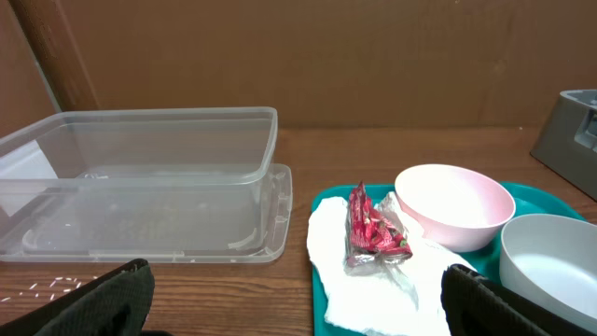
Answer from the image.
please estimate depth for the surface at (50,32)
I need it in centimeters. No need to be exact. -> 56 centimeters
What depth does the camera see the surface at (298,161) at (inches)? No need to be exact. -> 20 inches
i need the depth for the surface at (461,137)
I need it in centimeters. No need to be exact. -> 56 centimeters
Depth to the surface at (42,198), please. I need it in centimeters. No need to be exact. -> 29 centimeters
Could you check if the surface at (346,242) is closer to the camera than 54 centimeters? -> Yes
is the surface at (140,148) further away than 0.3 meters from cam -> Yes
